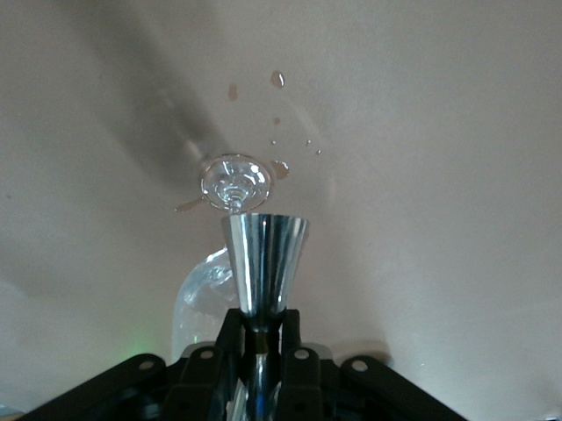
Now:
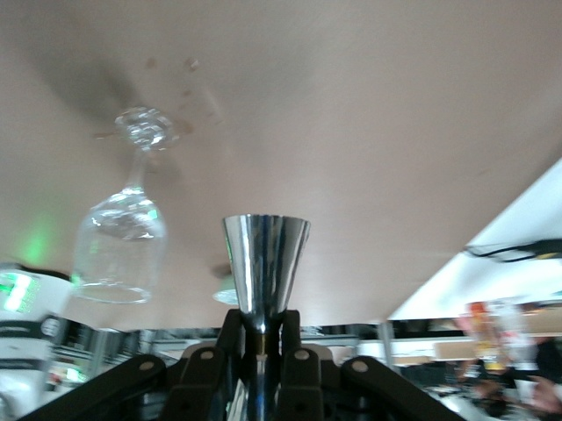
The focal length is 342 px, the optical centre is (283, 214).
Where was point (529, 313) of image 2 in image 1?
out of view
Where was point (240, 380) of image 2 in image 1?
moved
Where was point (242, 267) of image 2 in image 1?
moved
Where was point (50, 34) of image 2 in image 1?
[127, 87]
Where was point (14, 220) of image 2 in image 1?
[107, 342]
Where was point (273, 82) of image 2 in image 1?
[378, 75]
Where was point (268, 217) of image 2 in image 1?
moved
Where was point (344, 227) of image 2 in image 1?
[491, 274]
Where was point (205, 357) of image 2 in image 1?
on the gripper
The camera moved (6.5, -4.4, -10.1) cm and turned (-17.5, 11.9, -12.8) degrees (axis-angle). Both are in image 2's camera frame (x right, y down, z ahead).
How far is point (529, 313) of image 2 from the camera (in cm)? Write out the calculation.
In image 1: out of view, so can't triangulate
Depth by eye ≈ 126.5 cm
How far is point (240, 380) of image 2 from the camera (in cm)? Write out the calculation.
In image 1: it moved, so can't triangulate
Depth by eye ≈ 13.4 cm
